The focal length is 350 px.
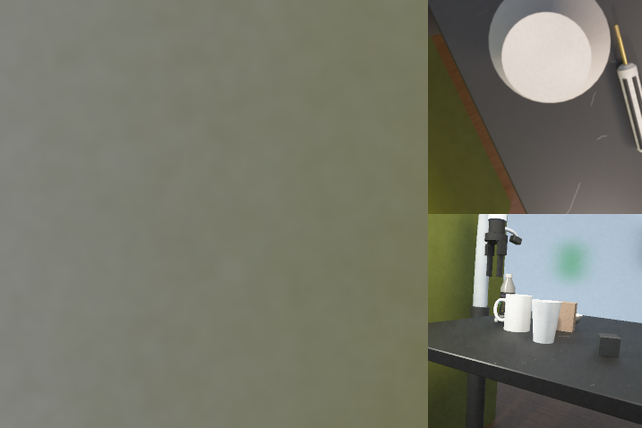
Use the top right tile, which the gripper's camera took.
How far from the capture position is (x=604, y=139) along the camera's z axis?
31.1 cm

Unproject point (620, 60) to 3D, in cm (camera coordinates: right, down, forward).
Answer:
(7.2, -3.9, 29.2)

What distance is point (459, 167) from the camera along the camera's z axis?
92.5 centimetres

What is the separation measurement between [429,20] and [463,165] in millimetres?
469

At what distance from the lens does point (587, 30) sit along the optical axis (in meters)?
0.143

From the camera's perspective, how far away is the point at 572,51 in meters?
0.117

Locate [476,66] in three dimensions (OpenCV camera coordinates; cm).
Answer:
(-4.8, -3.4, 30.1)

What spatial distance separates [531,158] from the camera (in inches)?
12.59

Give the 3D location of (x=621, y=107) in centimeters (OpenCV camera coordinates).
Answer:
(7.5, 0.0, 30.2)

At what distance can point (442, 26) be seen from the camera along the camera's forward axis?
294 millimetres

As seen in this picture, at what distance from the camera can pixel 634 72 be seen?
0.914ft

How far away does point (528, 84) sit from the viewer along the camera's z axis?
0.121 meters

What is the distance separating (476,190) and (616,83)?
2.456ft

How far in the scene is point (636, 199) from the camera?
32.5cm
